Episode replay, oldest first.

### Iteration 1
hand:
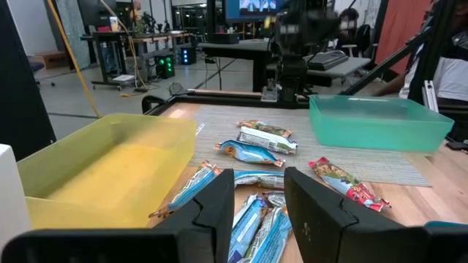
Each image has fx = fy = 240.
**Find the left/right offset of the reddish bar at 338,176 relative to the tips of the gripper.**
5.9 inches to the right


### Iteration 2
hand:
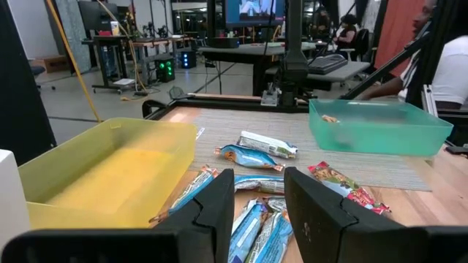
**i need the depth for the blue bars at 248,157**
About 17.1 inches

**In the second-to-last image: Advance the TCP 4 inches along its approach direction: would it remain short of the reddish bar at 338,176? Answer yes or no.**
Yes

